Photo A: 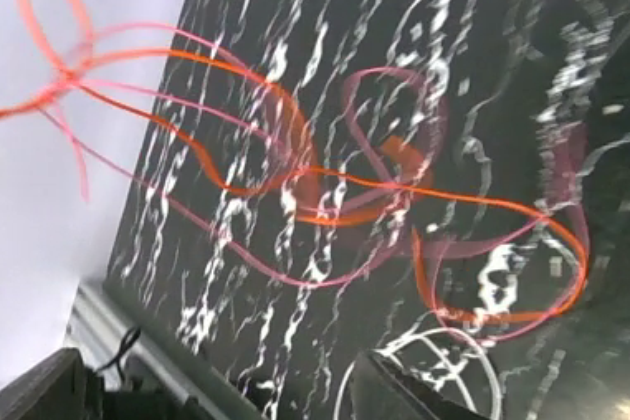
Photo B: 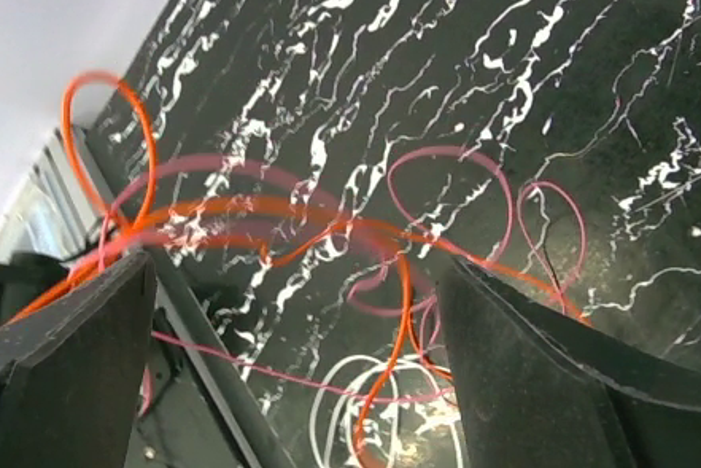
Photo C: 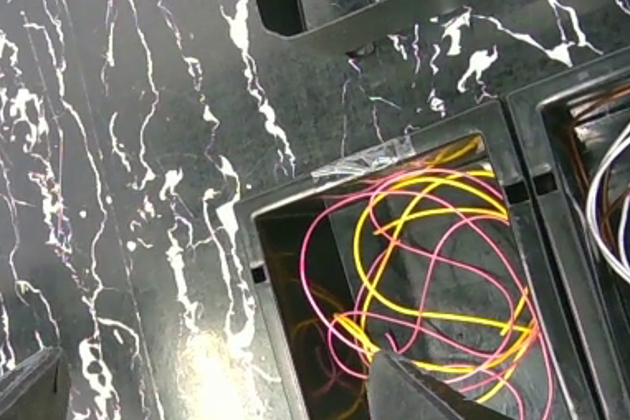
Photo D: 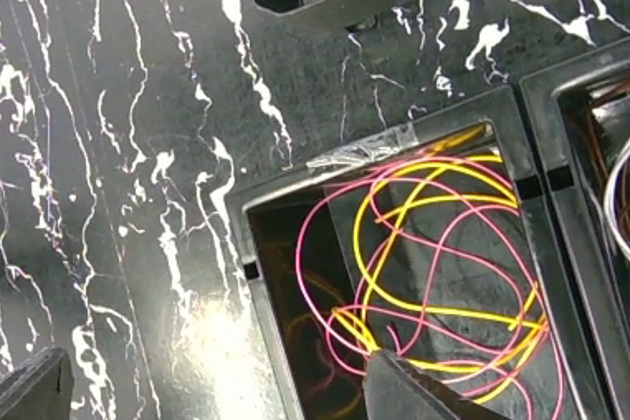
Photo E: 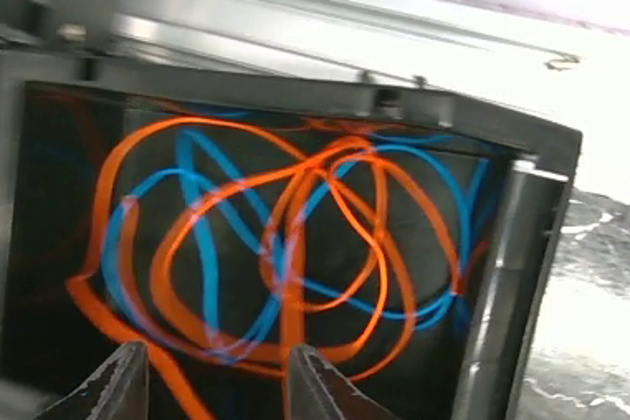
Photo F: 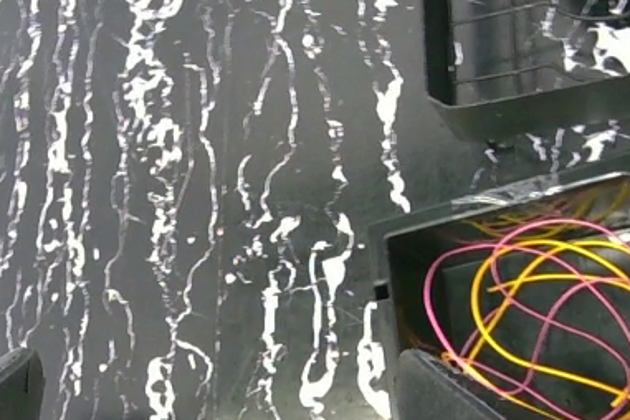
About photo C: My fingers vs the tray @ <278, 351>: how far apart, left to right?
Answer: Something like 2.6 cm right.
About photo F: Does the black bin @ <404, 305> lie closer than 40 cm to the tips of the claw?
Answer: Yes.
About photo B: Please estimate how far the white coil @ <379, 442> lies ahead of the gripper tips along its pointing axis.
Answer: Approximately 5.1 cm.
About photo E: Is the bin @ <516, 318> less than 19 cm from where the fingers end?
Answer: Yes.
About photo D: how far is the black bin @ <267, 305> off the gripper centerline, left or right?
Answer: 2.0 cm right.
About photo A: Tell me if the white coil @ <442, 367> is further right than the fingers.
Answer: Yes.
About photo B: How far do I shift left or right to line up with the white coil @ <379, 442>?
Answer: Probably 5.2 cm right.
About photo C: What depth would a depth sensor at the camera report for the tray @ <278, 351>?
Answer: 28.9 cm, roughly.
